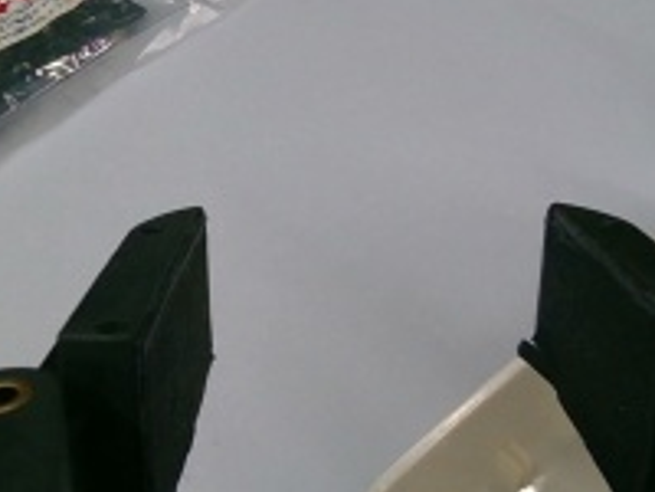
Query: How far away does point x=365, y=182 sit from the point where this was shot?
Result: 29.1 cm
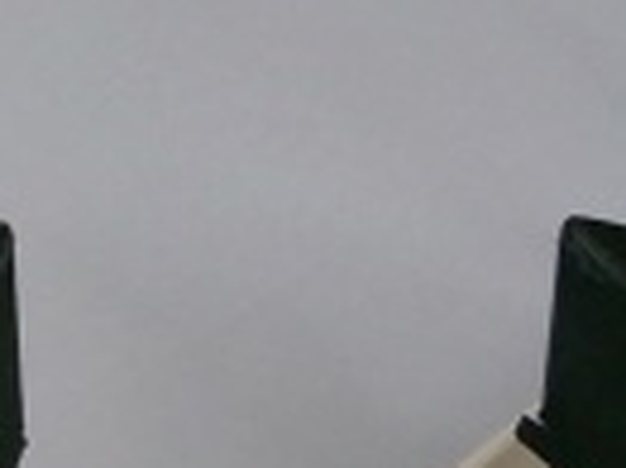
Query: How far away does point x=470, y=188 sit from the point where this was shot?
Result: 31.6 cm
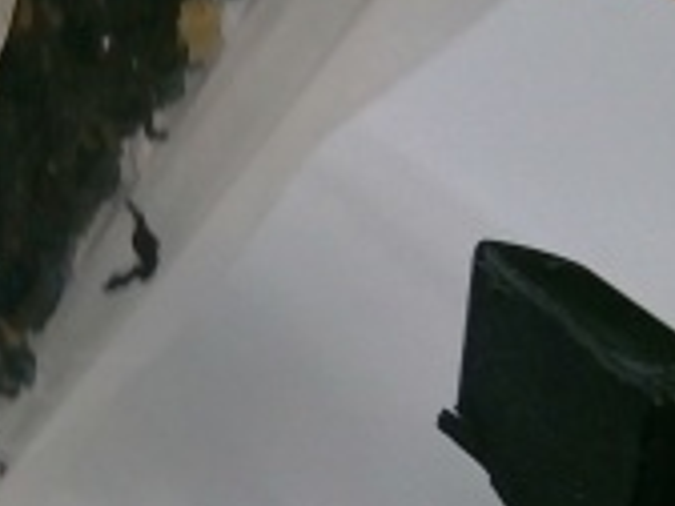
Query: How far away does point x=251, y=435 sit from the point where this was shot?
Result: 28.0 cm
